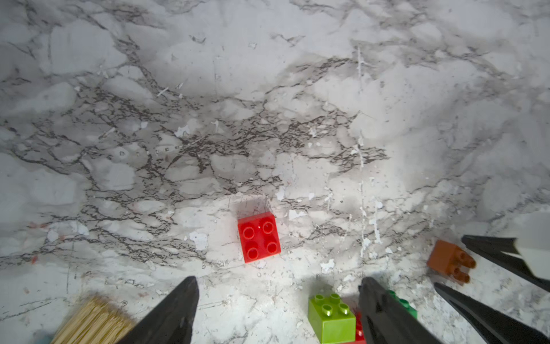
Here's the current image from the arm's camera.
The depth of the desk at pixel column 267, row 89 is 18 cm.
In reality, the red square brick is 3 cm wide.
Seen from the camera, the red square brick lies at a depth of 16 cm.
